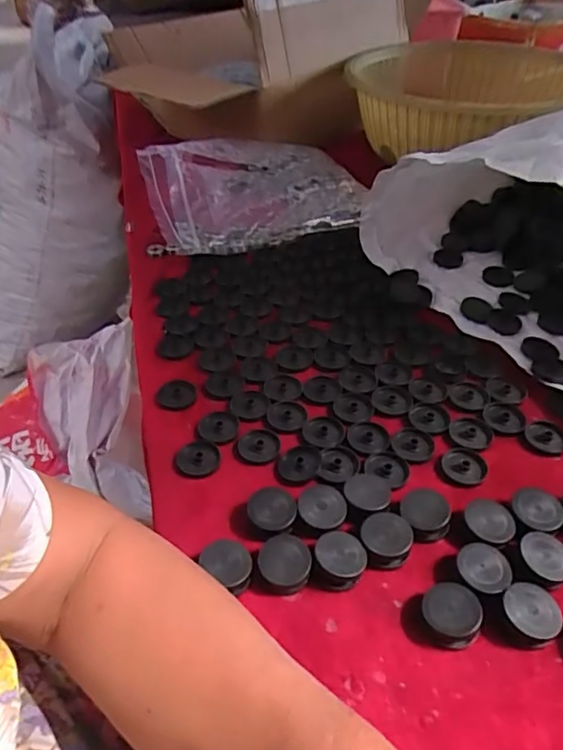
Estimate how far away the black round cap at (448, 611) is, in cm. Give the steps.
Opposite edges: (452, 582), (452, 649)
Physical size ≈ 3.9 cm
Size in pixels = 649 - 582 = 67 px
Focal length ≈ 550 px
Depth = focal length · physical size / size in pixels = 550 · 3.9 / 67 = 32.0 cm
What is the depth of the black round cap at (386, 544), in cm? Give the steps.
Opposite edges: (386, 511), (386, 570)
Physical size ≈ 3.8 cm
Size in pixels = 570 - 511 = 59 px
Depth = focal length · physical size / size in pixels = 550 · 3.8 / 59 = 35.4 cm
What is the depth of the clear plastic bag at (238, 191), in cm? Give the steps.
Opposite edges: (148, 201), (364, 186)
Physical size ≈ 28.4 cm
Size in pixels = √((364 - 148)² + (201 - 186)²) = 217 px
Depth = focal length · physical size / size in pixels = 550 · 28.4 / 217 = 72.0 cm
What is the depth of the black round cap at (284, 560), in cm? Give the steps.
Opposite edges: (284, 533), (284, 595)
Physical size ≈ 4.0 cm
Size in pixels = 595 - 533 = 62 px
Depth = focal length · physical size / size in pixels = 550 · 4.0 / 62 = 35.5 cm
